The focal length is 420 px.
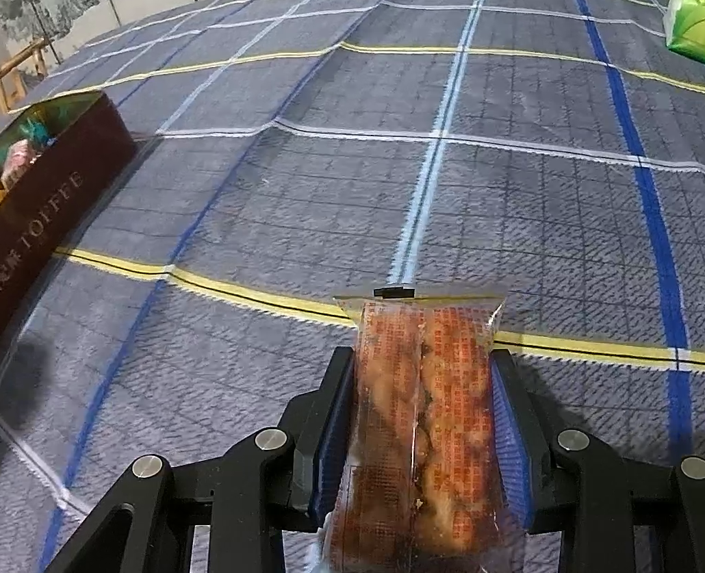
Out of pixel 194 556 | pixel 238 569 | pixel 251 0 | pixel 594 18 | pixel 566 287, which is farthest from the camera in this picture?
pixel 251 0

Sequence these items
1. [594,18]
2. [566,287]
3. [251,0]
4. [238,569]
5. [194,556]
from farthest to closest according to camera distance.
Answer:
[251,0], [594,18], [566,287], [194,556], [238,569]

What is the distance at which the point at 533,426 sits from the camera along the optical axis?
8.2 centimetres

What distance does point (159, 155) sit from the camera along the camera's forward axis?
255 mm

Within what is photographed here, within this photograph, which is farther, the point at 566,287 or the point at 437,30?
the point at 437,30

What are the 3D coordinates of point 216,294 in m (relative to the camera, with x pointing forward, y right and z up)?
(0.172, -0.058, -0.004)

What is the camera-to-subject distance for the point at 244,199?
0.671ft

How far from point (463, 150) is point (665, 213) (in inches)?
4.02

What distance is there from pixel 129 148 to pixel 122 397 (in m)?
0.191

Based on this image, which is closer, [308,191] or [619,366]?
[619,366]

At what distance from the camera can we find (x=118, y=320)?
176mm

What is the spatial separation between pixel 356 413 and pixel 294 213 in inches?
4.30

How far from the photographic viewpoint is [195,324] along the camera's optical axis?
16.6cm

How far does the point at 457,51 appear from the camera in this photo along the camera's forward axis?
260 mm

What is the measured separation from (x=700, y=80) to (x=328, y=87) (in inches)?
10.82

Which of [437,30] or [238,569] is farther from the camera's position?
[437,30]

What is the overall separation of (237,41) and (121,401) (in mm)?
360

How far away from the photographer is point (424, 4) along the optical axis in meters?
0.337

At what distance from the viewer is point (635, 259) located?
0.138m

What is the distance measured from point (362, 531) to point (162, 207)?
195mm

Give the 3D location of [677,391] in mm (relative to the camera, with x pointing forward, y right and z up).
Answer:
(106, 105, -38)

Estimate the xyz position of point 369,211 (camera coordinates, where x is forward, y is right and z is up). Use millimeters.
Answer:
(181, 7, 32)

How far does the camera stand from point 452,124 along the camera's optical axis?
20.7cm
